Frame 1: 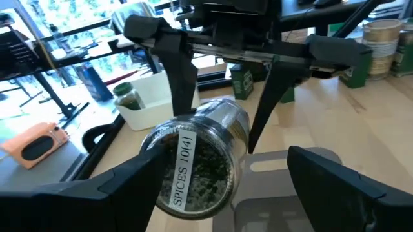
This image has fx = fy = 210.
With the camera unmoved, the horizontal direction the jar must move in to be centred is right.
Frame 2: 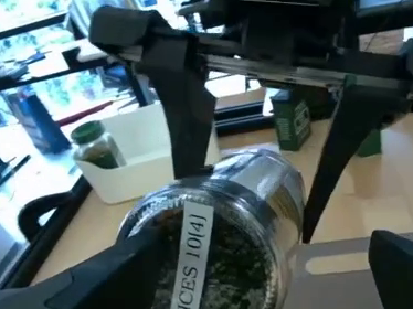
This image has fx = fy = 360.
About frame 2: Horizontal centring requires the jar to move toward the right.
